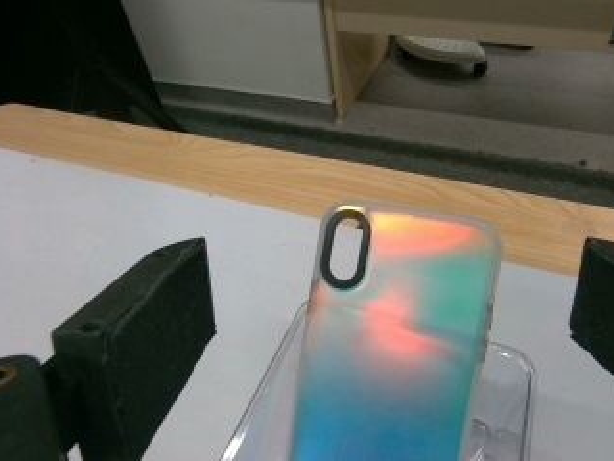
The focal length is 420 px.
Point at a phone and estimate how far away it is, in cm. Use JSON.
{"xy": [398, 317], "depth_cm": 16.4}
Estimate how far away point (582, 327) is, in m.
0.10
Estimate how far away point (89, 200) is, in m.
0.36
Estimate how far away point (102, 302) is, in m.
0.07
